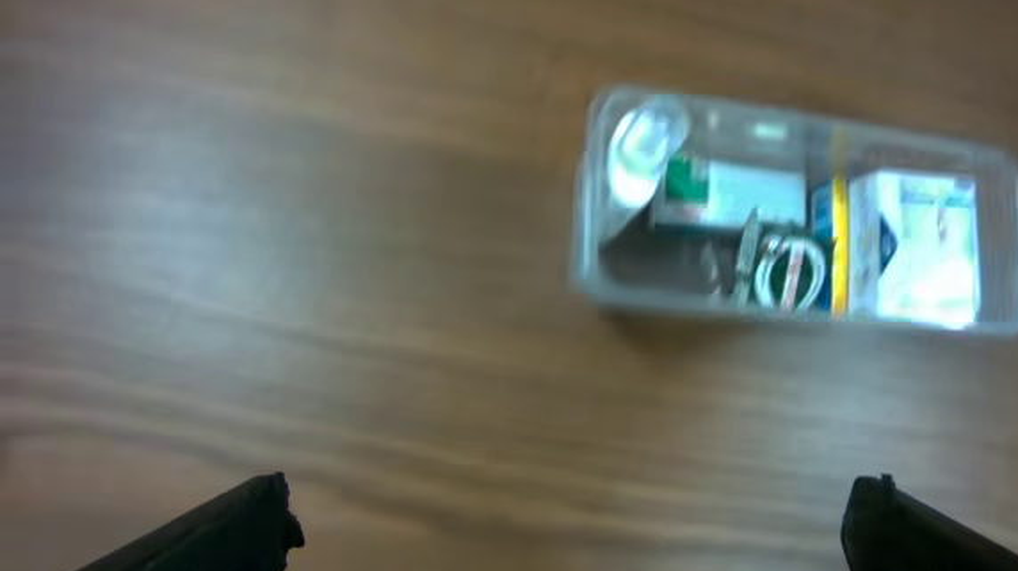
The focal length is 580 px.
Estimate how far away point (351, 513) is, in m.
0.37
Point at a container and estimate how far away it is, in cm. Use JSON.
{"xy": [776, 182], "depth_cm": 43.9}
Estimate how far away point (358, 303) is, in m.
0.40
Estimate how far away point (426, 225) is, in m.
0.41
